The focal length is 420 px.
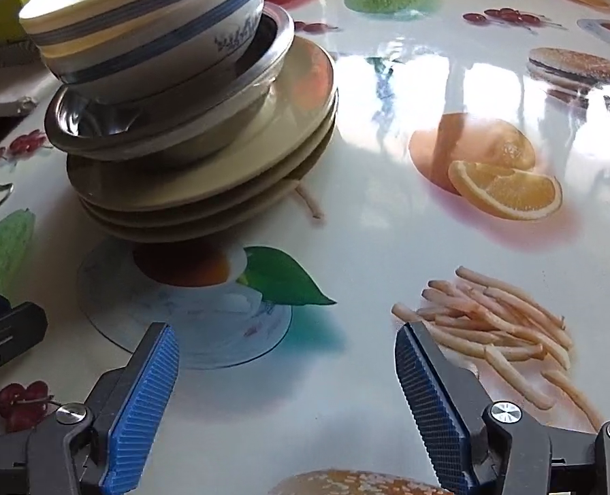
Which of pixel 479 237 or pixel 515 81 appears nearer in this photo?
pixel 479 237

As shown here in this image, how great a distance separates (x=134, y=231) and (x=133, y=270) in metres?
0.020

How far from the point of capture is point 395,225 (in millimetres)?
171

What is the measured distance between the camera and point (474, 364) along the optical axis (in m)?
0.130

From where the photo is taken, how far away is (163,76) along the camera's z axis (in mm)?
143

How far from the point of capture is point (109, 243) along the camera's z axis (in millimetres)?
192

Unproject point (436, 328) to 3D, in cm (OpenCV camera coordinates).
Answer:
(4.6, 2.9, 14.1)

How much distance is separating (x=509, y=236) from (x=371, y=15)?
237 millimetres

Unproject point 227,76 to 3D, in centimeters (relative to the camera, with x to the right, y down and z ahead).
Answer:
(-3.2, -7.2, 16.4)

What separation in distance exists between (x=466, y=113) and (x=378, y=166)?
0.065 m

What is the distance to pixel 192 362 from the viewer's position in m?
0.147

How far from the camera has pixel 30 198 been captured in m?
0.230

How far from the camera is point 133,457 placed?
0.077 meters

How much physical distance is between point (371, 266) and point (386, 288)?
0.46 inches

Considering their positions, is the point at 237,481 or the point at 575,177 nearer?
the point at 237,481

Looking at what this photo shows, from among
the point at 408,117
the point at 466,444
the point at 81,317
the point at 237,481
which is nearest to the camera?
the point at 466,444

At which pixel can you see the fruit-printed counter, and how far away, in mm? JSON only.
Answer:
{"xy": [591, 194], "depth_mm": 162}

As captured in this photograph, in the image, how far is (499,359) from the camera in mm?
129
